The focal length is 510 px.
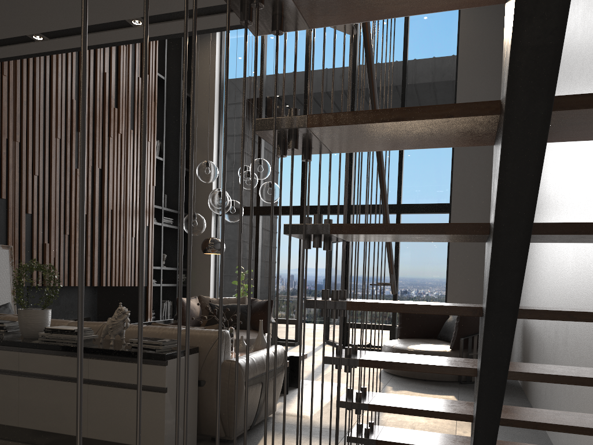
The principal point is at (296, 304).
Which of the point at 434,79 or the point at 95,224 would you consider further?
the point at 434,79

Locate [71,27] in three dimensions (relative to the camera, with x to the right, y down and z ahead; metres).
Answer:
(-1.35, -1.67, 3.05)

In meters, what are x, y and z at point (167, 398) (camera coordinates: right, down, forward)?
(-0.79, 0.57, 3.10)

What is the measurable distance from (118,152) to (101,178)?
542 millimetres

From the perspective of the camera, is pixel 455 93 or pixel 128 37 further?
pixel 455 93

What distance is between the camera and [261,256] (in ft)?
31.1

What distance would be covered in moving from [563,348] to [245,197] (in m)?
6.97

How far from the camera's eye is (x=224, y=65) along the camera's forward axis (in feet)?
31.4

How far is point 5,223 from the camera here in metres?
5.58

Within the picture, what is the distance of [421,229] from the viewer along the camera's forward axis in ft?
4.36

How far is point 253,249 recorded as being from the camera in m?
9.52

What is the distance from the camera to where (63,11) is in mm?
2866

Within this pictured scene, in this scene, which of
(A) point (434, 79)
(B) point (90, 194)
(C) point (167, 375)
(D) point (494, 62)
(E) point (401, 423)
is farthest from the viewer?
(A) point (434, 79)

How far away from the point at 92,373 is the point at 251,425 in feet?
4.04

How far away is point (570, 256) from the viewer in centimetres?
351

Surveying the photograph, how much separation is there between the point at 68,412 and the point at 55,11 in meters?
2.41

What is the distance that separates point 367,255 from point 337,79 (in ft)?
10.3

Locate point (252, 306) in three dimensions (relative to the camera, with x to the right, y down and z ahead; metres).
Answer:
(-0.66, 0.02, 7.71)

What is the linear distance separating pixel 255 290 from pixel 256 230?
43.4 inches

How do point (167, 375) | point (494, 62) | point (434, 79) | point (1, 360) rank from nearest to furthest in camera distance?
1. point (167, 375)
2. point (1, 360)
3. point (494, 62)
4. point (434, 79)

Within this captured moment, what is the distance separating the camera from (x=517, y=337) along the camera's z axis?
6731 millimetres

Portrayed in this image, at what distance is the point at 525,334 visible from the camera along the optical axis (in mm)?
5865

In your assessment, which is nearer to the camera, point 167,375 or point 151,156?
point 167,375
